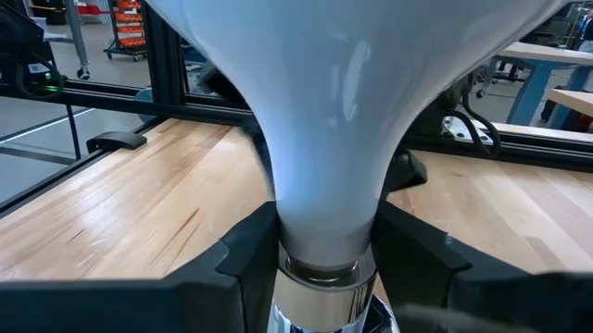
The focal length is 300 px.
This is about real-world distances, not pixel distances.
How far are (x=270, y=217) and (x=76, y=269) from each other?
16.5cm

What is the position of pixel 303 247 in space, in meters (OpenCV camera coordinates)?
(0.002, 0.024, 0.092)

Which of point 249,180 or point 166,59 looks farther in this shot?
point 166,59

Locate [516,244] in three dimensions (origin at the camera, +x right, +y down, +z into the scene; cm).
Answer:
(17.9, 6.4, 24.4)

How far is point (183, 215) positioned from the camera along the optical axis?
0.790 feet

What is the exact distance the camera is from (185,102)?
1.419ft

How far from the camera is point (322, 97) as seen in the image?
6.4 centimetres

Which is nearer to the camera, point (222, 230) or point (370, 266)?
point (370, 266)

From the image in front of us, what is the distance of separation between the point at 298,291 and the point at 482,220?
0.793 feet

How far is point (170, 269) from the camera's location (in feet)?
0.62

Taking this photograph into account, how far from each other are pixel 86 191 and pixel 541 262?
0.37 m

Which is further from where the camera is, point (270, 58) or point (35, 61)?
point (35, 61)

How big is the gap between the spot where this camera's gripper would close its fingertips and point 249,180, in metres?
0.20

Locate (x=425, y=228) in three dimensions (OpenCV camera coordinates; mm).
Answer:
(34, 16, 79)

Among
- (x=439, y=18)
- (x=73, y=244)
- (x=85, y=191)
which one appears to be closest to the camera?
(x=439, y=18)

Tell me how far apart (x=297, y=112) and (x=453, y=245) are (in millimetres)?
47

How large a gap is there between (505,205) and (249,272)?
1.031 feet

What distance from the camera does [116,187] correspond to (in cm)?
26.5

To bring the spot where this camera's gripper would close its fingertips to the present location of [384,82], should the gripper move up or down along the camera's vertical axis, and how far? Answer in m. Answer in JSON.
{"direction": "up", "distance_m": 0.036}

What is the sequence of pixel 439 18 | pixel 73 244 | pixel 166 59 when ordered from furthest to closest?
pixel 166 59
pixel 73 244
pixel 439 18

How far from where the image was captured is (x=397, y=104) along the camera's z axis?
66 millimetres

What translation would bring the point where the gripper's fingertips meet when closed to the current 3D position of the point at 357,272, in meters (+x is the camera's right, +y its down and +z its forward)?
(0.009, 0.016, -0.011)

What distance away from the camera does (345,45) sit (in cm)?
5.6

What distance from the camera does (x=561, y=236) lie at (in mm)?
259

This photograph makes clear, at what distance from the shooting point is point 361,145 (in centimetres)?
7.2

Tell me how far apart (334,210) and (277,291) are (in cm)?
3.9

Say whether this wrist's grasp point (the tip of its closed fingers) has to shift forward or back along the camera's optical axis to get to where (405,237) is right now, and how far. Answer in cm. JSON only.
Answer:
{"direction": "back", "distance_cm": 3.3}
